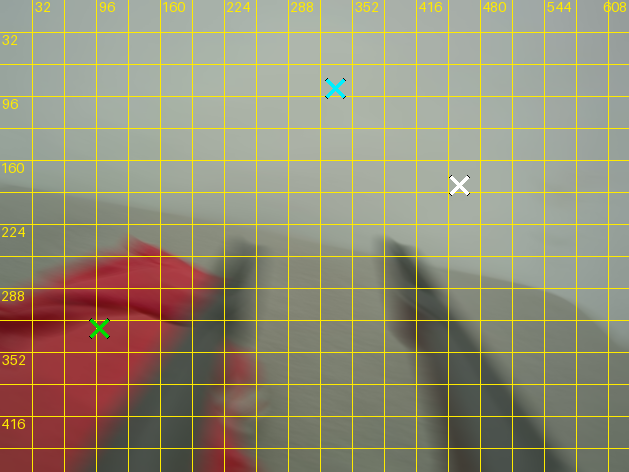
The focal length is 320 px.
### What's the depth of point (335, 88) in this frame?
About 53.7 cm

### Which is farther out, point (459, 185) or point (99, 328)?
Point (459, 185)

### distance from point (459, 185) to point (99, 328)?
About 56.6 cm

